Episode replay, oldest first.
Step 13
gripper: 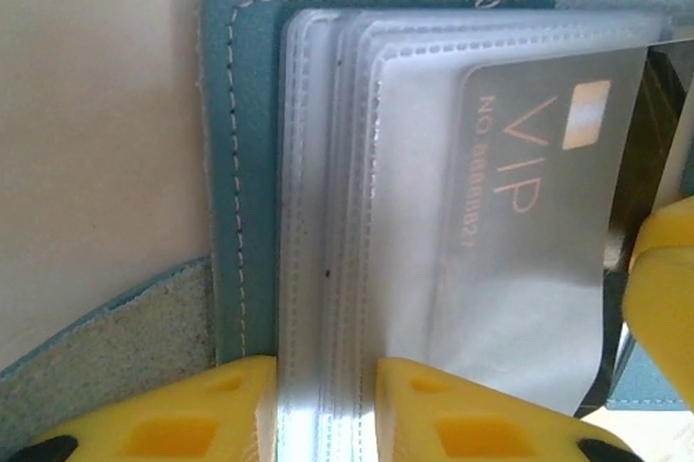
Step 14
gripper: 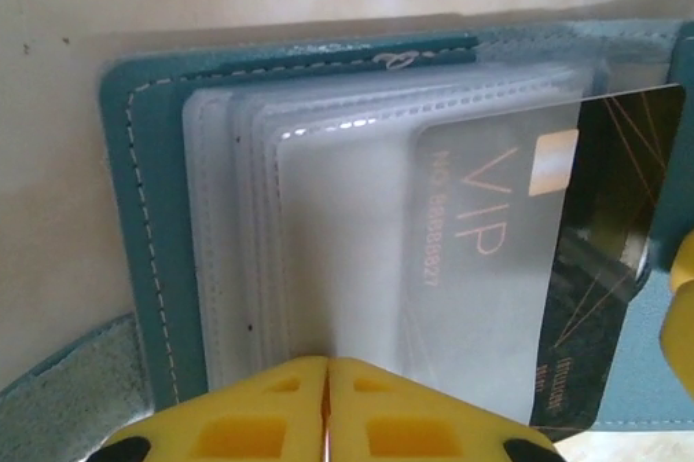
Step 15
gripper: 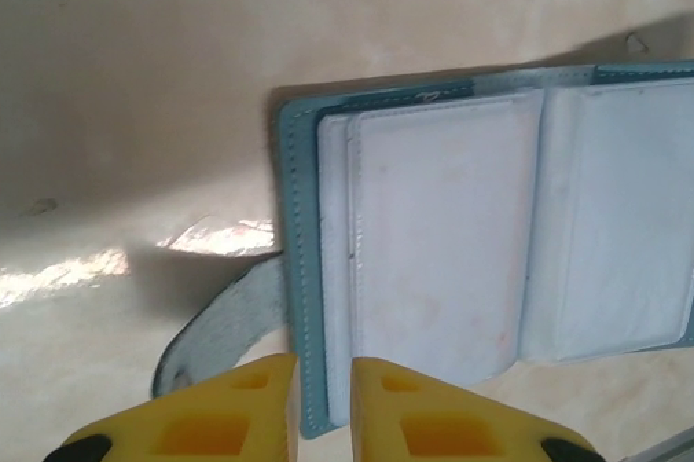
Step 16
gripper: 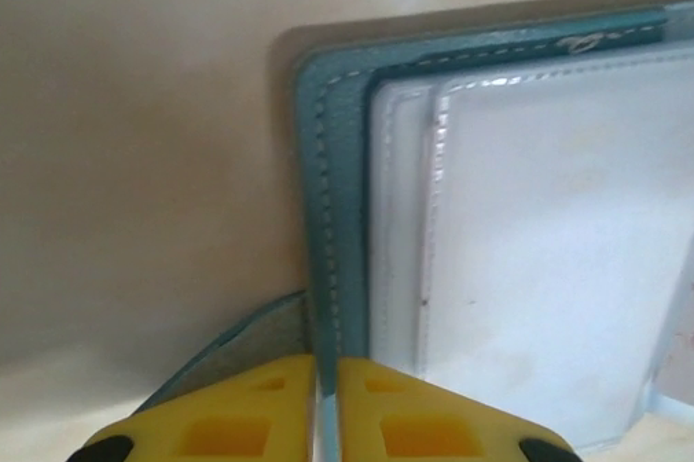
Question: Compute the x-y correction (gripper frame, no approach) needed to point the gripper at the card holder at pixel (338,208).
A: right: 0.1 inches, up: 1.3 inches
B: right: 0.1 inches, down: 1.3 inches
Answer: A

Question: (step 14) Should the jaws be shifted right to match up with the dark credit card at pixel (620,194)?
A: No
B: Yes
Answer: B

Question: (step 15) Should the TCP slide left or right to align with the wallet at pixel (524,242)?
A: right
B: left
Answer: A

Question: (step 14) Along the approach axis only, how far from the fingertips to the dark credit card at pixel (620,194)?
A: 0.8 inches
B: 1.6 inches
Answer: A

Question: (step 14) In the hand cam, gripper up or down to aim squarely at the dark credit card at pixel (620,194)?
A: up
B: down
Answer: A

